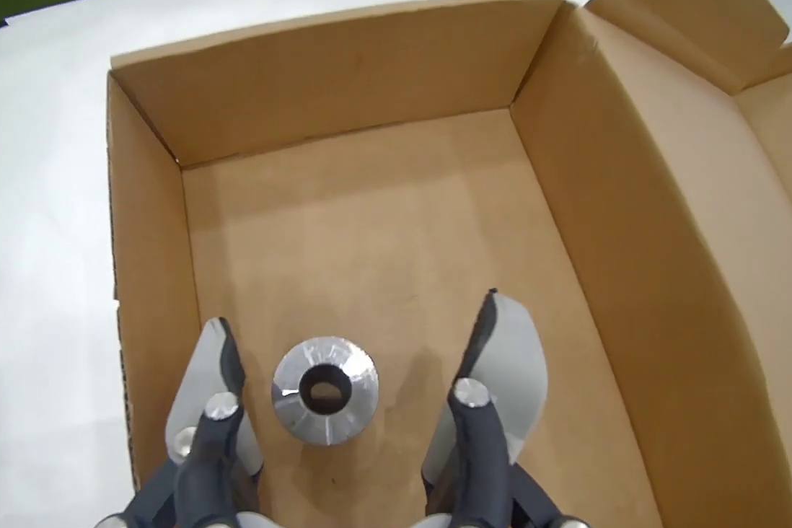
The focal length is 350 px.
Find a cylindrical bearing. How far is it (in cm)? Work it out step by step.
Pixel: (324, 384)
Endpoints: (325, 337), (325, 445)
Apparent size = 445 - 337 = 108 px
Real size ≈ 3.7 cm
Distance from the camera = focal length × real size / apparent size = 350 × 3.7 / 108 = 12.0 cm
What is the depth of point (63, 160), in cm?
20.3
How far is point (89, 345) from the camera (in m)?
0.177
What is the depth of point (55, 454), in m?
0.164
